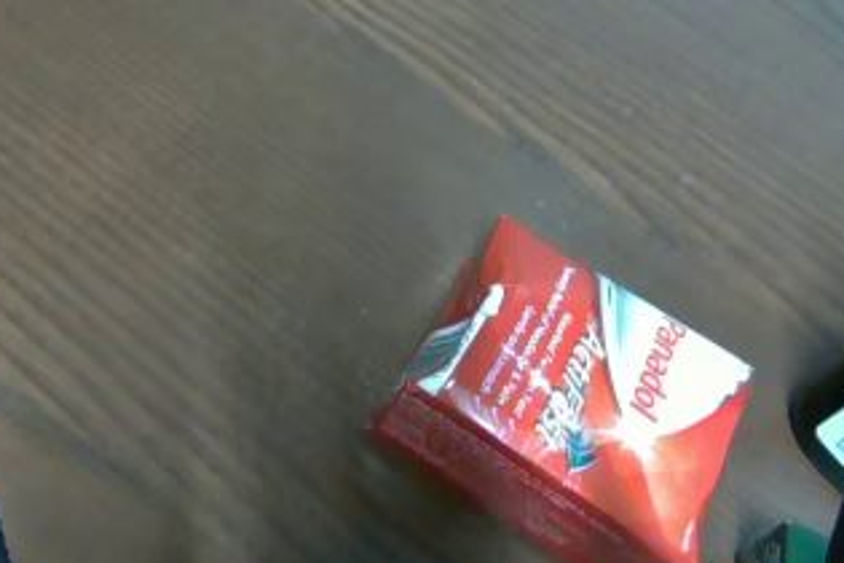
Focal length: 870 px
> Tell me how wide the red box is. I need it in cm. Return JSON.
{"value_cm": 8.0}
> What distance is the red box from the camera at in cm? Return JSON.
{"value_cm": 21.9}
